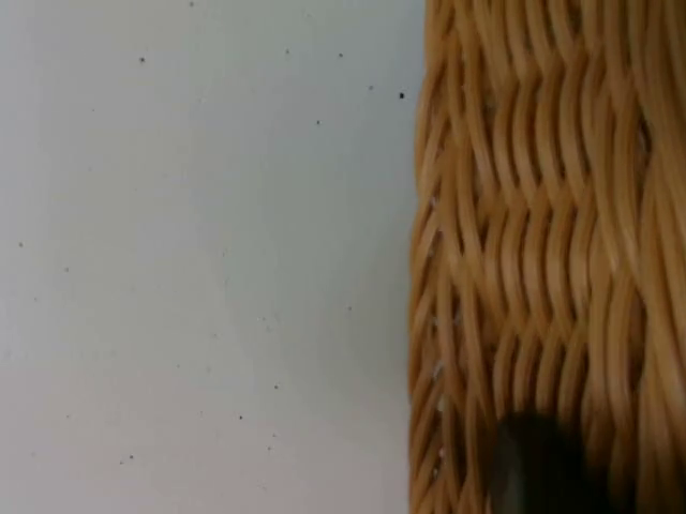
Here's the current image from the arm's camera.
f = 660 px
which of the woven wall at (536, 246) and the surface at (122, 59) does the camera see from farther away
surface at (122, 59)
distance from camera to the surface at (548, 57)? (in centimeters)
12.9
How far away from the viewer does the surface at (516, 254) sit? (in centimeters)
13.3
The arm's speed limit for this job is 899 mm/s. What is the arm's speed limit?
899 mm/s
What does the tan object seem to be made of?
Wicker or rattan
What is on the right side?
It is a tan woven surface that looks like the side of a basket.
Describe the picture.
A close-up shows a tan woven surface beside a pale, plain surface dotted with small dark specks, with a blurry dark shape at the bottom.
